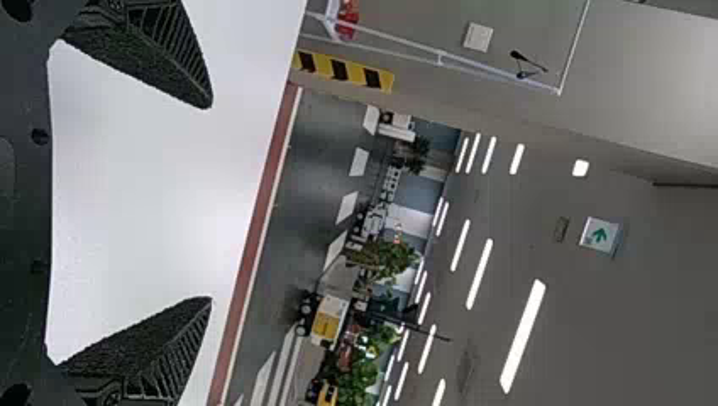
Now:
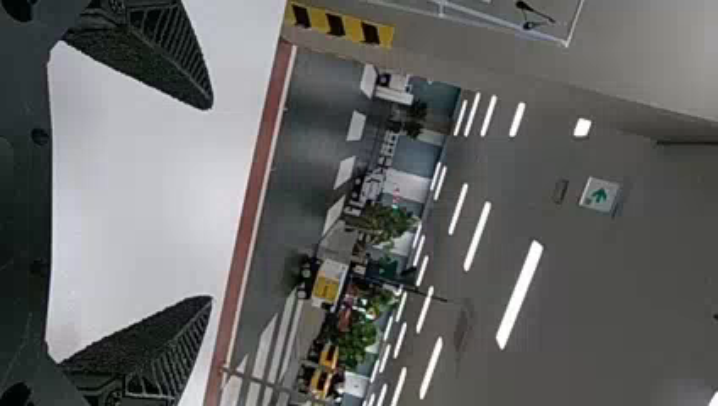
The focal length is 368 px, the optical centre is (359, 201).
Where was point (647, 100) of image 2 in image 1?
[639, 144]
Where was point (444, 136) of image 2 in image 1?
[446, 172]
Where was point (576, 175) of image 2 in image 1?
[577, 214]
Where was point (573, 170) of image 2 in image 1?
[574, 209]
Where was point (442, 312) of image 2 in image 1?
[445, 351]
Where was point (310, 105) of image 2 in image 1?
[314, 141]
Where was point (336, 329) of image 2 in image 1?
[335, 368]
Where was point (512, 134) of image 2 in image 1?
[512, 172]
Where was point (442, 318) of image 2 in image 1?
[445, 359]
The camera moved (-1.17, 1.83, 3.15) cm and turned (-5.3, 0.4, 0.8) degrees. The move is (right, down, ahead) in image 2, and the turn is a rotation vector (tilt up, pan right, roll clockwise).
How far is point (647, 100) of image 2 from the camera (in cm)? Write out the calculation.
Same point in image 1: (639, 144)
Lens distortion: small
Corrected for the turn = (639, 144) rotated by (5.3, -0.4, -0.8) degrees = (639, 105)
Disparity in x = 639 − 647 = -8 px, too small to triangulate
Depth by eye ≈ 173.2 cm
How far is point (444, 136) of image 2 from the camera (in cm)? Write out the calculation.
Same point in image 1: (446, 172)
Lens distortion: small
Corrected for the turn = (446, 172) rotated by (5.3, -0.4, -0.8) degrees = (444, 136)
Disparity in x = 444 − 444 = 0 px, too small to triangulate
Depth by eye ≈ 1428.5 cm
